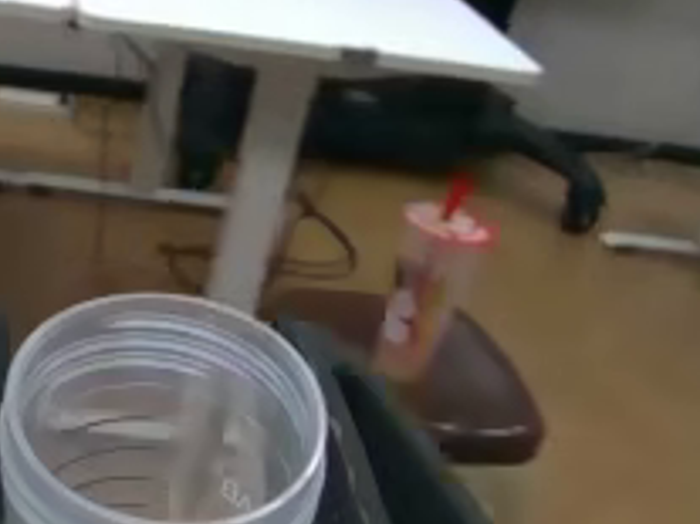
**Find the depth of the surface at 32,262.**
~2.20 meters

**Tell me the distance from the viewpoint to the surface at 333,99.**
~3.02 meters

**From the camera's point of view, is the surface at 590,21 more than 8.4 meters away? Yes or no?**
no

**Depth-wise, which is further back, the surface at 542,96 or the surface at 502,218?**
the surface at 542,96

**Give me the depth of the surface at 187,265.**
~2.36 meters

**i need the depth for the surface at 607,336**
~2.51 meters

